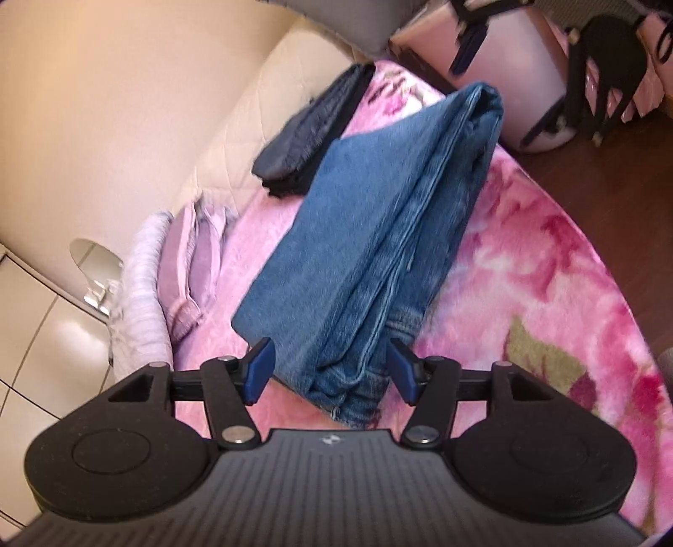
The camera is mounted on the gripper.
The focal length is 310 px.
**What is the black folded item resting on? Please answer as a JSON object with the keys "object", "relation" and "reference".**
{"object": "black folded item", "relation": "on", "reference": "pink blanket"}

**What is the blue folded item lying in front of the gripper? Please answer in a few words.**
A folded pair of jeans

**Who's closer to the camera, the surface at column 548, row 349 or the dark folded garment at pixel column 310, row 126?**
the surface at column 548, row 349

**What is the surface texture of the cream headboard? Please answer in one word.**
Quilted

